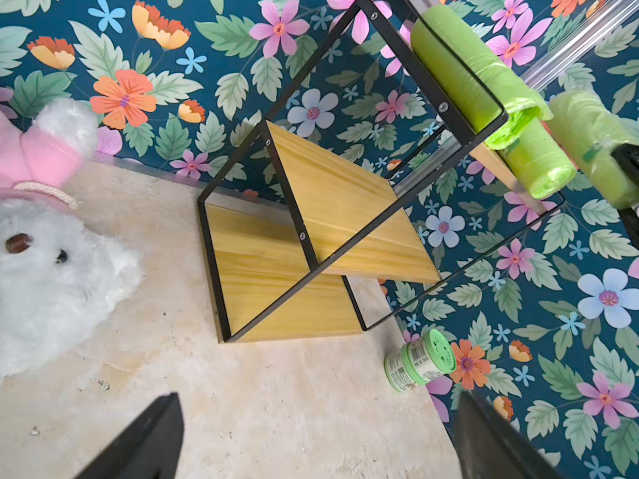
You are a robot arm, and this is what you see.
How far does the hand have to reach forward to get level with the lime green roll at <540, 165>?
24.0 centimeters
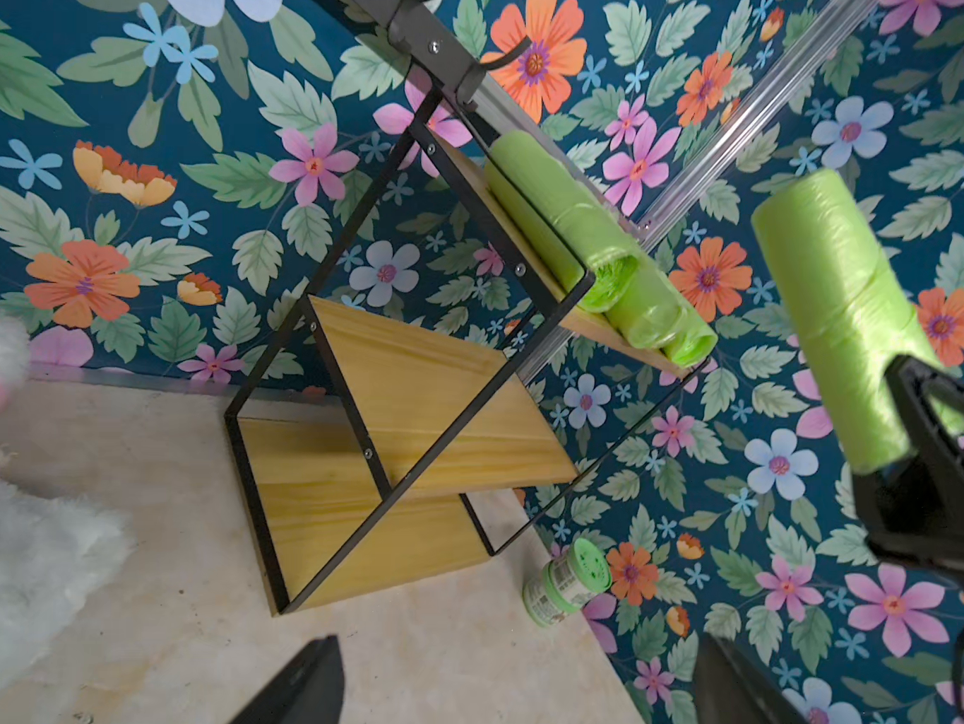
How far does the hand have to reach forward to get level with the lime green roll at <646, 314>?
26.5 centimeters
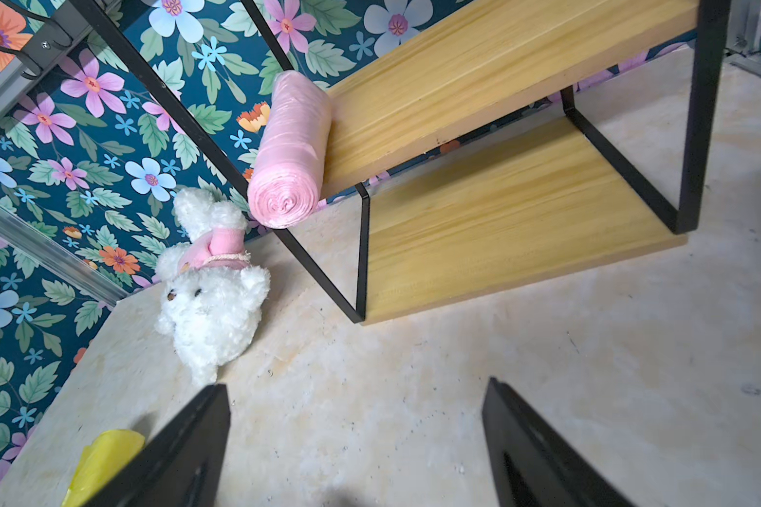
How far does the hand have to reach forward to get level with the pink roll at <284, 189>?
12.9 centimeters
